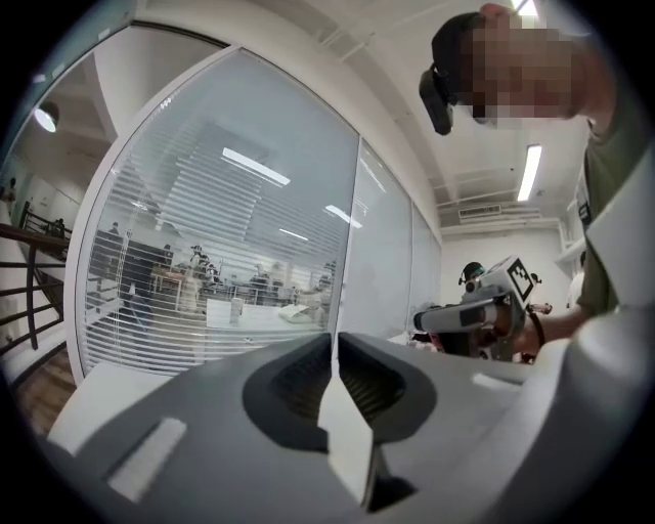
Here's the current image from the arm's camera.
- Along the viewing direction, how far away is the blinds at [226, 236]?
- 487 millimeters.
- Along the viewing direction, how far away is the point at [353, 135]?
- 1009 millimeters.
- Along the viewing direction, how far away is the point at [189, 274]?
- 399 millimeters.
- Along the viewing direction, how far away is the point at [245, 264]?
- 527 millimeters.
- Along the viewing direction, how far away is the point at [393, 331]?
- 1198 millimeters.
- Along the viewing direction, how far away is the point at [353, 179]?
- 953 millimeters.
